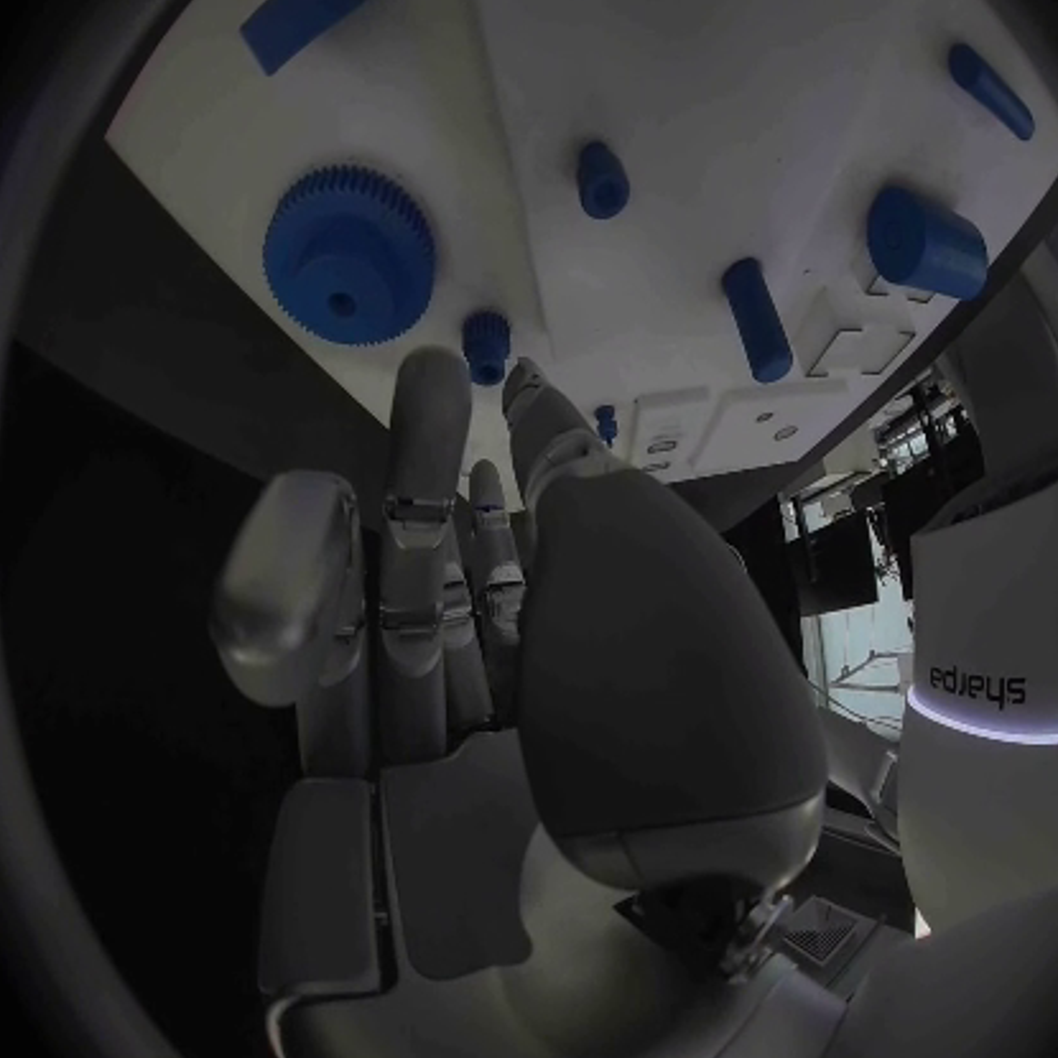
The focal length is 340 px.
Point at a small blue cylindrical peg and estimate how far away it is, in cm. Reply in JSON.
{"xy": [766, 345], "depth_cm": 10.4}
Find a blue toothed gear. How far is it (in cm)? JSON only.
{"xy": [347, 256], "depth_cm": 8.0}
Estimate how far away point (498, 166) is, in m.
0.084
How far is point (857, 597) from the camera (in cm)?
106.3
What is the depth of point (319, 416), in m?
0.181
